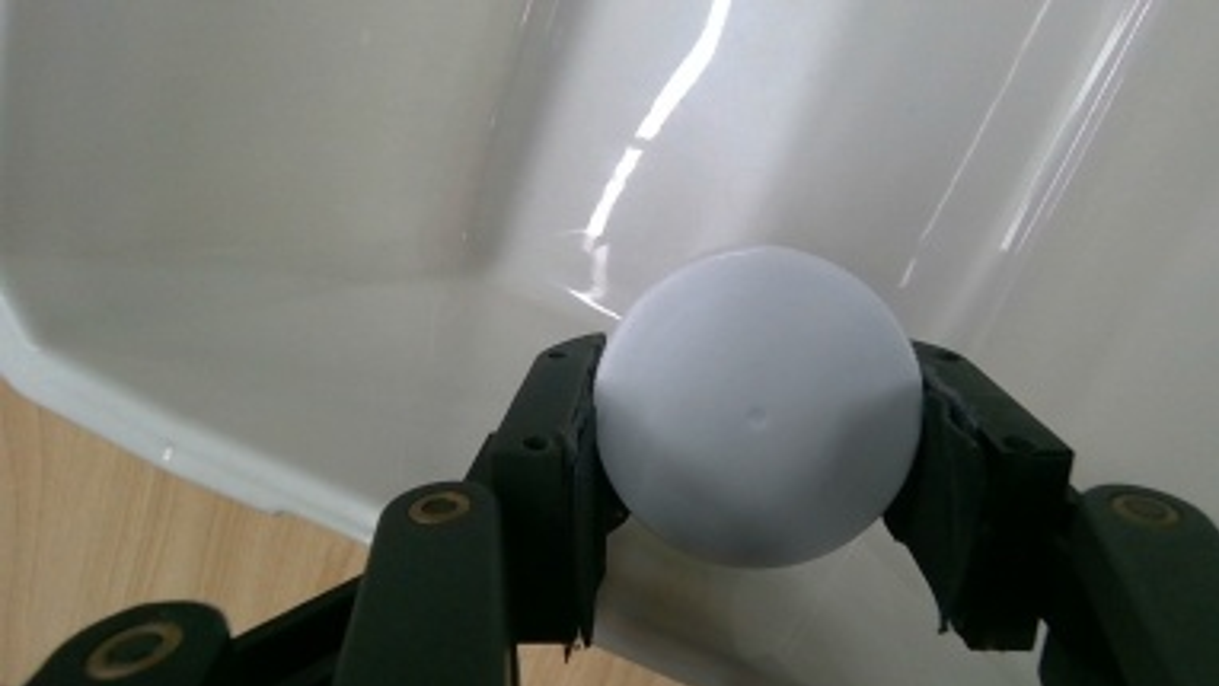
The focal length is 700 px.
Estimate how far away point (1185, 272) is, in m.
0.184
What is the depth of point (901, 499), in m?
0.098
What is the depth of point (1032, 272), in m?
0.189
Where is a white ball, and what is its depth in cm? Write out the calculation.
Location: (757, 374)
Edge pixels: (598, 408), (920, 408)
Span in pixels = 920 − 598 = 322 px
Real span ≈ 4.2 cm
Depth = focal length × real span ÷ span in pixels = 700 × 4.2 ÷ 322 = 9.1 cm
